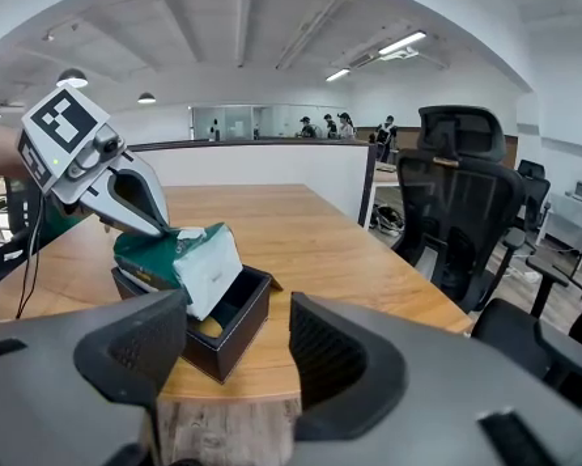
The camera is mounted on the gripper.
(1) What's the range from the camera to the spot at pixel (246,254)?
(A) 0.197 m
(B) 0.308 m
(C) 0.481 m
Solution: (C) 0.481 m
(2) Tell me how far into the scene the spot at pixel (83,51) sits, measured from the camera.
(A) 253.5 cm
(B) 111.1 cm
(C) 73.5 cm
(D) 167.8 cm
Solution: (D) 167.8 cm
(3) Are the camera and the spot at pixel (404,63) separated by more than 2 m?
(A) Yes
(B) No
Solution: (A) Yes
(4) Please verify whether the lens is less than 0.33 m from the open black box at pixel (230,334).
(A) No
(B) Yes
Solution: (B) Yes
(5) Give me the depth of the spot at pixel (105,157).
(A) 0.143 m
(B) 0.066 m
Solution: (A) 0.143 m
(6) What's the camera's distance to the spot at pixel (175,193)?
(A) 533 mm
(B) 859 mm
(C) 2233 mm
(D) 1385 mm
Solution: (B) 859 mm
